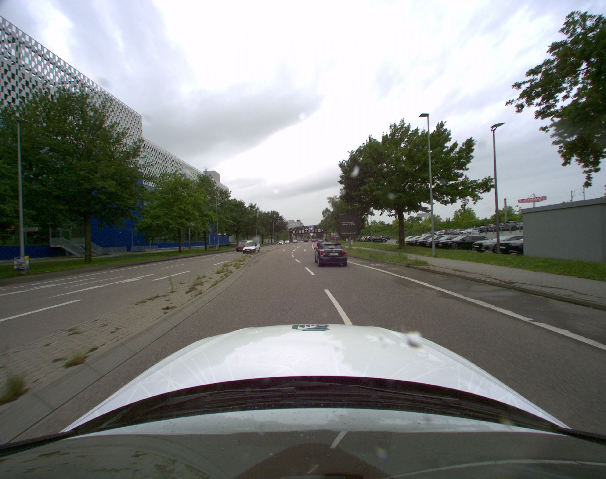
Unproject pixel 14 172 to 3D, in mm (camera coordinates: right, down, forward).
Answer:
(-21894, -4890, 16977)

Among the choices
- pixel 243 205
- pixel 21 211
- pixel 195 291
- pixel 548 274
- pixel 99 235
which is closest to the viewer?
pixel 195 291

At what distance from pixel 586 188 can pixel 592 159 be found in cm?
247

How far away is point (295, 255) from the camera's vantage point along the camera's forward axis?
2401 centimetres

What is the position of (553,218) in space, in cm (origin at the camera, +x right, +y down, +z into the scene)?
(1242, -98, 1145)

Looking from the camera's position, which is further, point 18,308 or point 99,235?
point 99,235

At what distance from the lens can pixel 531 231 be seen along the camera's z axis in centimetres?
1266

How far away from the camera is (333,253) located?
12477 millimetres

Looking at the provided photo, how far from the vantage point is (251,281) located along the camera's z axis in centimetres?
861

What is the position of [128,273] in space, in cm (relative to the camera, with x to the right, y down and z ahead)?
(-1136, 222, 1443)

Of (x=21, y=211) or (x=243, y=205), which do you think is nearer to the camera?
(x=21, y=211)

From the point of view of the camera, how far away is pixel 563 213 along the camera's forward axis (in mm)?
10960

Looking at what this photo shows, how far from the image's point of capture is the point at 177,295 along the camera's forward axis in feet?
19.2

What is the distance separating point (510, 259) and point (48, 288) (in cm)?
2163

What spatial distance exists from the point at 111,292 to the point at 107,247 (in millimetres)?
43390

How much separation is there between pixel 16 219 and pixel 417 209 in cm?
3228

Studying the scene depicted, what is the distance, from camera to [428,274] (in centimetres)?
978

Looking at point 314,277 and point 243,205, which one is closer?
point 314,277

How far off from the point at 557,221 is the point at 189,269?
20.1 metres

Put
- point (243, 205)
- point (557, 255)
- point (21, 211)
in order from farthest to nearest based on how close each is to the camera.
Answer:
point (243, 205)
point (21, 211)
point (557, 255)

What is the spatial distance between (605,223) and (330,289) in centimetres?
1229

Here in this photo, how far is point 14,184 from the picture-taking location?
652 inches

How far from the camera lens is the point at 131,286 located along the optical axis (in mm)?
9054
